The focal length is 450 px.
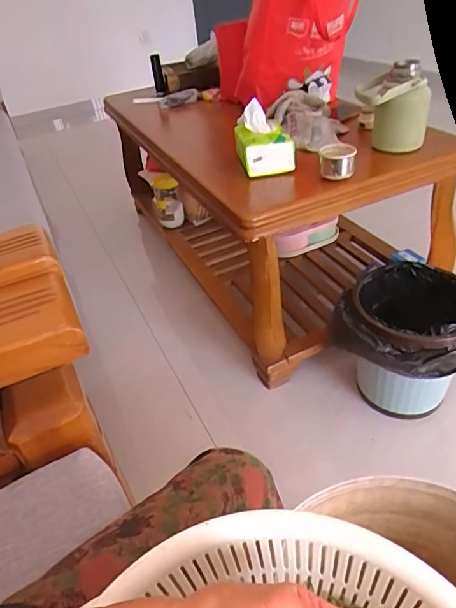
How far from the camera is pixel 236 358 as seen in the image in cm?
111.0

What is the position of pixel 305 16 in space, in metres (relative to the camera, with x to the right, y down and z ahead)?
(0.173, -0.643, 0.999)

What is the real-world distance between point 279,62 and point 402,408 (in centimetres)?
82.3

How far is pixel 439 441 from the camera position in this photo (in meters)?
0.89

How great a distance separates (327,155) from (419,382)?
0.46 metres

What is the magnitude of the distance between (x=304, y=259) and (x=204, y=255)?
0.988 ft

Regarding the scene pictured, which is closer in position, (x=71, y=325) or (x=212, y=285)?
(x=71, y=325)

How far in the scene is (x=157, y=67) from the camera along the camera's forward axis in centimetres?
150.9

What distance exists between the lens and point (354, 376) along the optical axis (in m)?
1.00

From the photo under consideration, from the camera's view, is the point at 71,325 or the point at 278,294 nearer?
the point at 71,325

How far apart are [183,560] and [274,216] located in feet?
1.93

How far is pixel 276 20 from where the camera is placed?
999 mm

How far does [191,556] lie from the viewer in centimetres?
29.2

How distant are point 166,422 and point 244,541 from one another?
70.9 cm

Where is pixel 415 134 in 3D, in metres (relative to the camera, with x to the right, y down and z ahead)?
(0.372, -0.336, 0.883)

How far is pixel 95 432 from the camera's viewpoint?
19.93 inches

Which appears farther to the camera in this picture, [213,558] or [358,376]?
[358,376]

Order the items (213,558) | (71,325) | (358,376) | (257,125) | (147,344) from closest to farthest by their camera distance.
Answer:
1. (213,558)
2. (71,325)
3. (257,125)
4. (358,376)
5. (147,344)

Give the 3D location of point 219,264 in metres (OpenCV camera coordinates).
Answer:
(-0.026, -0.118, 1.322)

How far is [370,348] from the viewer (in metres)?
0.80

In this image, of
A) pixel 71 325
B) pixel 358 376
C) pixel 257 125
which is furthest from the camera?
pixel 358 376

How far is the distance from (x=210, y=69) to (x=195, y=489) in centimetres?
133.7

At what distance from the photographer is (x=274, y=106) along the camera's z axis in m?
1.09
